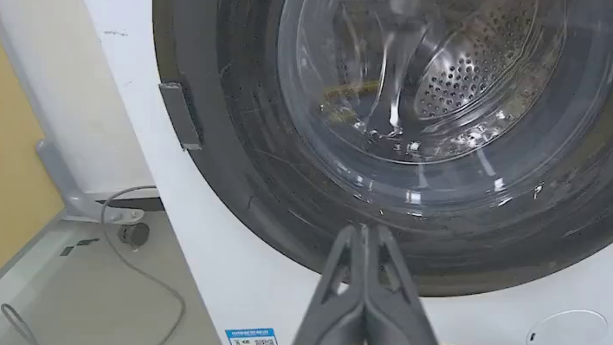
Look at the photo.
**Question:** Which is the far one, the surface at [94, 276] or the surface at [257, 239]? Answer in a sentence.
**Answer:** The surface at [94, 276] is deeper.

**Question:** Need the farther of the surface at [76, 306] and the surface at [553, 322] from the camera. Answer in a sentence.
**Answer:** The surface at [76, 306] sits farther back.

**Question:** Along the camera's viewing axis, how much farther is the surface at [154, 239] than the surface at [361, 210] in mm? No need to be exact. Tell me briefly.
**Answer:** About 635 millimeters.

